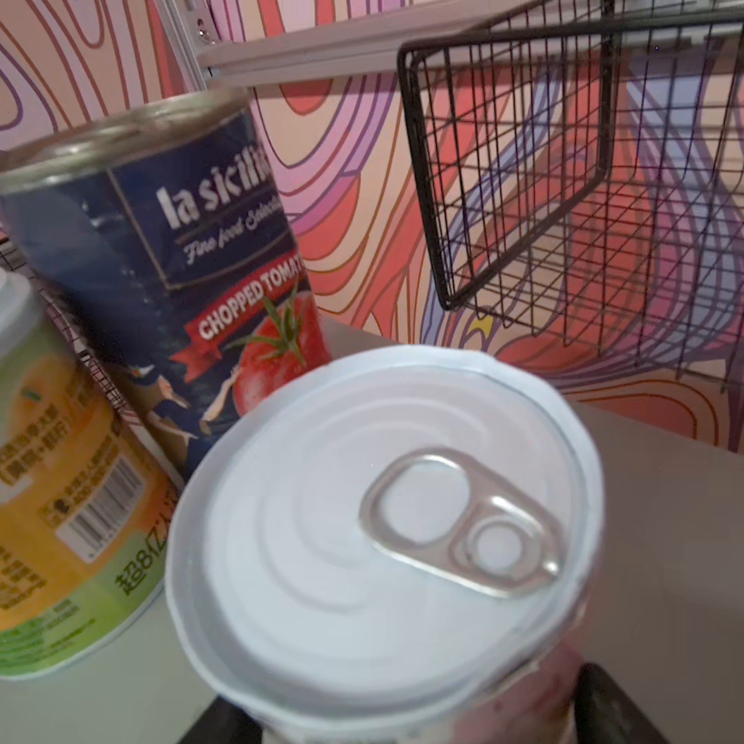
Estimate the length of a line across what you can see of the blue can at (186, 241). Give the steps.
Actual size ≈ 6.7 cm
Edge pixels: (79, 322), (273, 177)
Apparent size = sqrt((273 - 79)^2 + (322 - 177)^2) = 242 px
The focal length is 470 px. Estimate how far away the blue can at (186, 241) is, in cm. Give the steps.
Distance from the camera = focal length * actual size / apparent size = 470 * 6.7 / 242 = 13.0 cm
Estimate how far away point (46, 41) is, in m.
0.42
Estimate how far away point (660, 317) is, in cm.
34.3
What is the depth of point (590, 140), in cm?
31.2
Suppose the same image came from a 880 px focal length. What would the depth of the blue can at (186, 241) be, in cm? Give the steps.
Distance from the camera = focal length * actual size / apparent size = 880 * 6.7 / 242 = 24.4 cm
